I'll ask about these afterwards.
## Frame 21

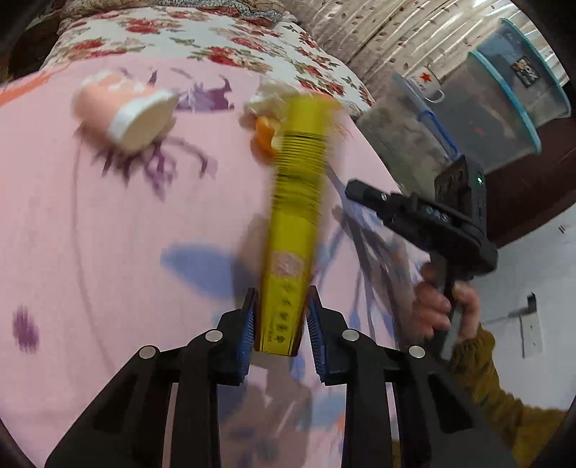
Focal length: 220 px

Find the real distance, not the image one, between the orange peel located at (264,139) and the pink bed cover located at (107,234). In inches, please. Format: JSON {"value_in": 7.0}
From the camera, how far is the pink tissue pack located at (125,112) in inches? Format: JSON {"value_in": 4.0}
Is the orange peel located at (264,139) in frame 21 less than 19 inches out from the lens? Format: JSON {"value": true}
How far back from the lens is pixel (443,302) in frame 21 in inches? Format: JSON {"value_in": 6.7}
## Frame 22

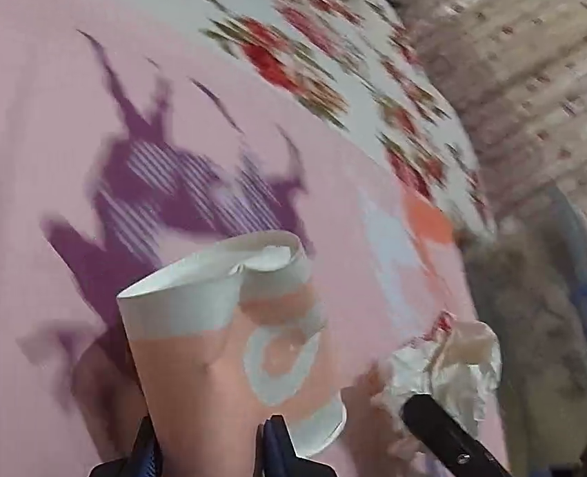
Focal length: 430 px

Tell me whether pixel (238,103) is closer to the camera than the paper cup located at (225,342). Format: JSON {"value": false}
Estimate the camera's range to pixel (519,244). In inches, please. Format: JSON {"value_in": 25.9}
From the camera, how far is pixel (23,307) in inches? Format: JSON {"value_in": 4.6}
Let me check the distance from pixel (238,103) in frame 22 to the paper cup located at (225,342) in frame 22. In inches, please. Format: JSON {"value_in": 9.2}
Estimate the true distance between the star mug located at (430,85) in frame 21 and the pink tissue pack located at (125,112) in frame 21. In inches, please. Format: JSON {"value_in": 28.3}
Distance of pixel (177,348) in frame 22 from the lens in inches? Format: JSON {"value_in": 3.7}
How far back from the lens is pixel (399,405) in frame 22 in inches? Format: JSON {"value_in": 7.9}
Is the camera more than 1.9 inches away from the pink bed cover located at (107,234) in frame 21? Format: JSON {"value": true}
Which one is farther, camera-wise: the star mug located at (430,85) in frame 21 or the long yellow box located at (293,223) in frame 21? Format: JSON {"value": "star mug"}
